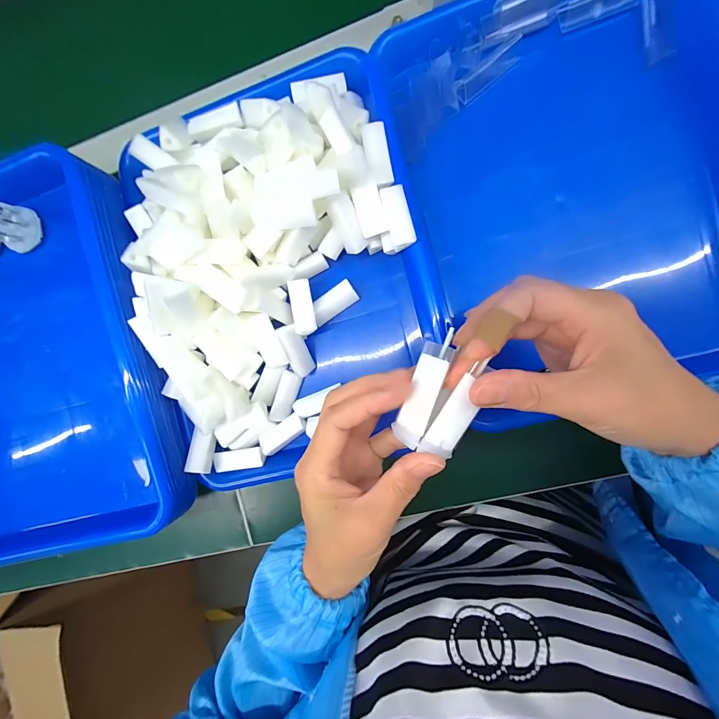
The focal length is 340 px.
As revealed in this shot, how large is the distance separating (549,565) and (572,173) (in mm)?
298

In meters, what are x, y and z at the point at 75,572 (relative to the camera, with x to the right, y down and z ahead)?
(-0.287, 0.215, 0.340)

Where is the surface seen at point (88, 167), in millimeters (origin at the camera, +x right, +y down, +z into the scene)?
(-231, -164, 286)

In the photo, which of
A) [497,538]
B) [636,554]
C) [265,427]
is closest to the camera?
[636,554]

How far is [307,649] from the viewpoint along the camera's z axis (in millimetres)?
216

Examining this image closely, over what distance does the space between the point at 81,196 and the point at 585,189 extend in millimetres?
408

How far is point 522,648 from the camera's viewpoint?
176mm

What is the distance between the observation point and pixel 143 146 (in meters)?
0.270

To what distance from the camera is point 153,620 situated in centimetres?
98.4

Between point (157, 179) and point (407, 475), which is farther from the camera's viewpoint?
point (157, 179)

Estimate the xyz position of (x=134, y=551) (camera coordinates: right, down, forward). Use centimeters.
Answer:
(-23.6, 20.1, 35.3)

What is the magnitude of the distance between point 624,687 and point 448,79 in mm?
400

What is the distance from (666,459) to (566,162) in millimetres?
235

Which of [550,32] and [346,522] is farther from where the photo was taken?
[550,32]

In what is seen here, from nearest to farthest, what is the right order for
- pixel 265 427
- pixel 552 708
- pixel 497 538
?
pixel 552 708 → pixel 497 538 → pixel 265 427

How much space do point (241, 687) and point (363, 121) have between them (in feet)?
1.405

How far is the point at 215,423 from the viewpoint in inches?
11.01

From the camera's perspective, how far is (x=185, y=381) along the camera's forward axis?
266mm

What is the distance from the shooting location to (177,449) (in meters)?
0.296

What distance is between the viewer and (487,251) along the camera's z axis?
286 millimetres

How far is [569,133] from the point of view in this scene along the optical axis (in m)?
0.276

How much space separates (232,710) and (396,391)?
0.872ft

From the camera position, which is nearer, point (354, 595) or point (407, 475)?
point (407, 475)
